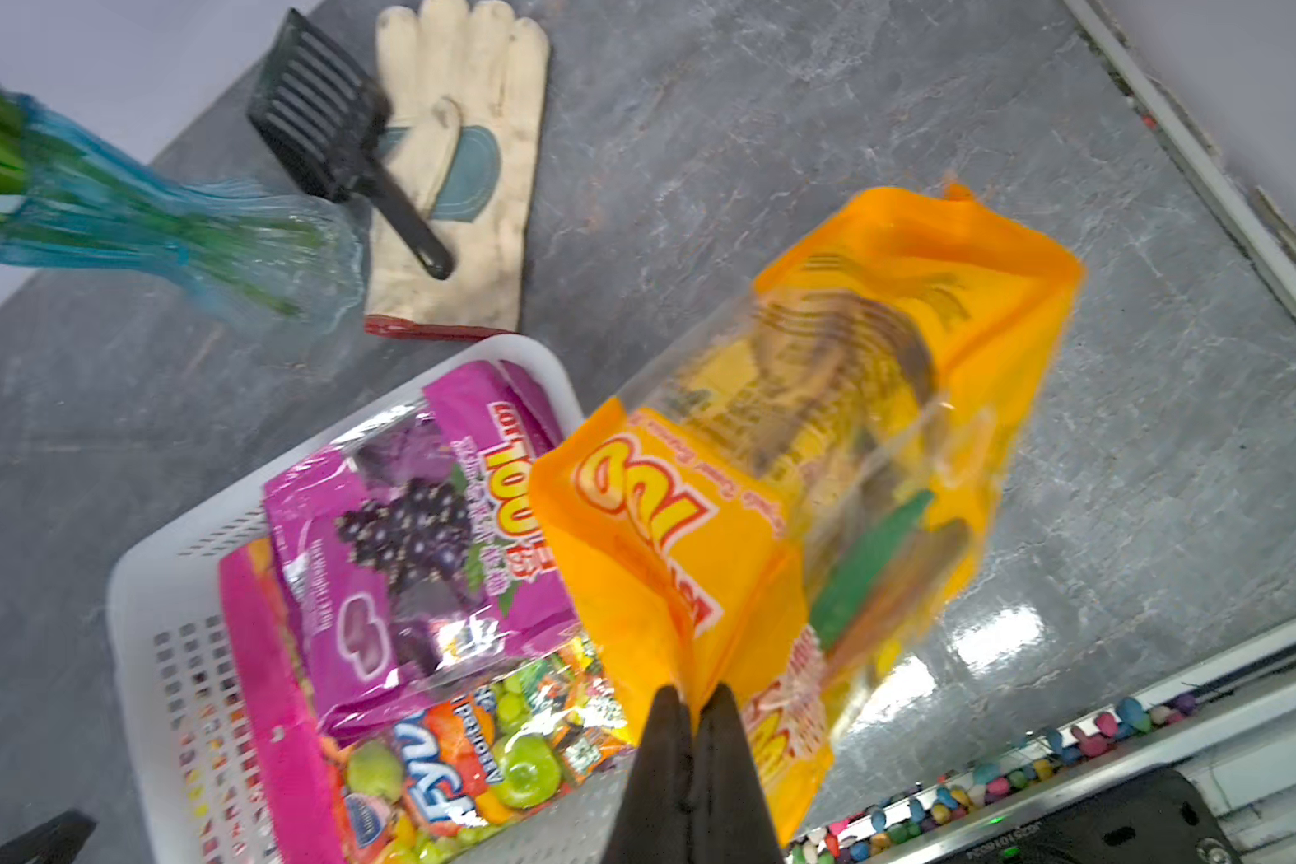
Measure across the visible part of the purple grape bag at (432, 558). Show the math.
Real size ≈ 12.8 cm
Edge pixels: (374, 418), (480, 671)
Apparent size = sqrt((480 - 374)^2 + (671 - 418)^2) = 274 px
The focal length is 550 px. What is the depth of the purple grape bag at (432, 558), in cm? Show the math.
Distance = focal length * real size / apparent size = 550 * 12.8 / 274 = 25.7 cm
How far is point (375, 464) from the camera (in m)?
0.277
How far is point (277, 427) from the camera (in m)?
0.449
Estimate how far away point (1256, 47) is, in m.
0.261
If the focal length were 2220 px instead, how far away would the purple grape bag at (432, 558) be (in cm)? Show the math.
Distance = focal length * real size / apparent size = 2220 * 12.8 / 274 = 103.7 cm
